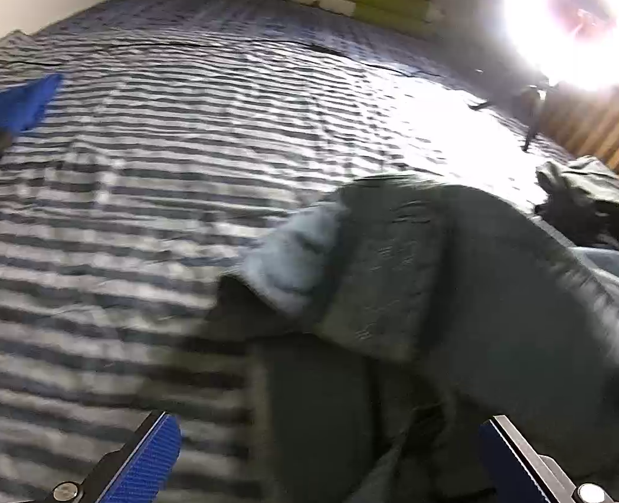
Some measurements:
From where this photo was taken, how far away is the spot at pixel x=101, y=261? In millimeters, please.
around 207 millimeters
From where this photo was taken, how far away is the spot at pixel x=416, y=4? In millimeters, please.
around 1097 millimeters
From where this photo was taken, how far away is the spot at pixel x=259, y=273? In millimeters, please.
around 192 millimeters
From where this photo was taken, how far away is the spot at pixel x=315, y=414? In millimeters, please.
around 179 millimeters
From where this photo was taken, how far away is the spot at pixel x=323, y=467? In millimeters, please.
around 160 millimeters
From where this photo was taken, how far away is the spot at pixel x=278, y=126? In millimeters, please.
around 352 millimeters
